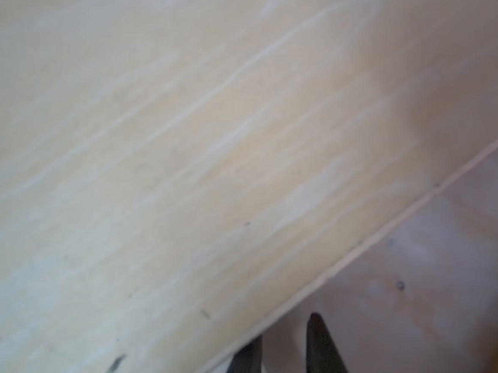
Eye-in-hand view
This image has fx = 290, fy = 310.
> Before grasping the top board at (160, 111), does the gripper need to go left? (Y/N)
Y
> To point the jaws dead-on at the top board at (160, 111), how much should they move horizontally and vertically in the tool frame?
3.3 centimetres left, 6.7 centimetres up
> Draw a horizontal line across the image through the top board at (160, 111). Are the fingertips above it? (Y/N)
N
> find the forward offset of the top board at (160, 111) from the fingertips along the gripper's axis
1.7 centimetres
